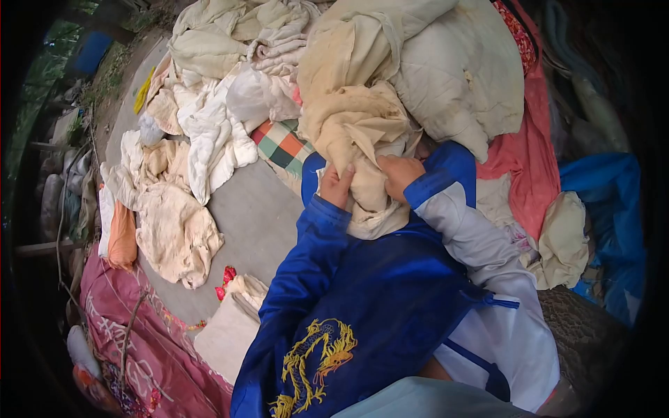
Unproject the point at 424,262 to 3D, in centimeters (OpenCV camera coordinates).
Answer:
(17.5, 11.9, 35.6)

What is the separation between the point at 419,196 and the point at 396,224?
16.6 cm

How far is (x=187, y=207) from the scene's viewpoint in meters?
1.166

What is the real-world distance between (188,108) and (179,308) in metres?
1.749

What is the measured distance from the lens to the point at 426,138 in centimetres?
80.6

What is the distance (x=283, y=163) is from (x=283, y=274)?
780 millimetres

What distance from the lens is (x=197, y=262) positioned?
49.10 inches

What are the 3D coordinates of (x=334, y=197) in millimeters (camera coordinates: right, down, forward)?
(9, -2, 445)

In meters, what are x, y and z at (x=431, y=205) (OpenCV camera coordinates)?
(0.185, 0.013, 0.362)

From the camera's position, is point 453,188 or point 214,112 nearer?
point 453,188

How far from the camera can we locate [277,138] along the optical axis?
1.109m

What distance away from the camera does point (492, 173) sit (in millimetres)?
793

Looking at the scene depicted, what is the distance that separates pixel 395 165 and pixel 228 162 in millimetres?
1040

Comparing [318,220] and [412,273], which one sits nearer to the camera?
[412,273]

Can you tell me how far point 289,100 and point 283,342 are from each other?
0.904 m

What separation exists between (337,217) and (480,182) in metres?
0.812

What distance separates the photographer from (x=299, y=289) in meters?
0.413

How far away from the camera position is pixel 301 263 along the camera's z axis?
1.434 feet

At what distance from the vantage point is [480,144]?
49.3cm

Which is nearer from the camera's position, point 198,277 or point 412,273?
point 412,273

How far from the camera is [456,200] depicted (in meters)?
0.349

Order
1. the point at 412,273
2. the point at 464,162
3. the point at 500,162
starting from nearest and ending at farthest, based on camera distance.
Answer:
the point at 412,273
the point at 464,162
the point at 500,162

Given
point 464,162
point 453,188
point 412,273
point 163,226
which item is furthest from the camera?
point 163,226
